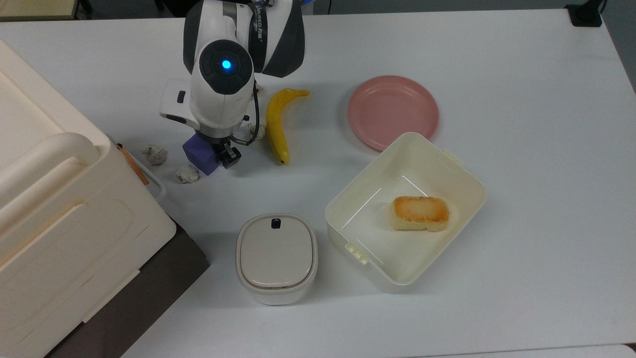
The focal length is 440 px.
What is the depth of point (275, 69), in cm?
67.9
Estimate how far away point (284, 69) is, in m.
0.680
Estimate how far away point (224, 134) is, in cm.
72.1
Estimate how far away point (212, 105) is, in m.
0.609
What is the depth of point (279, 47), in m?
0.652
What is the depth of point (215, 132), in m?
0.707
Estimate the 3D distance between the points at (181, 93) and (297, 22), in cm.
21.6
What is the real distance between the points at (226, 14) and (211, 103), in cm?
13.4
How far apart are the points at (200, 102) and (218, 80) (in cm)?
5.6
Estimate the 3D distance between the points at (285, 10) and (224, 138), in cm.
24.4
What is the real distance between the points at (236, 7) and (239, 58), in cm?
10.8
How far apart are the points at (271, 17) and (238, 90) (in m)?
0.138
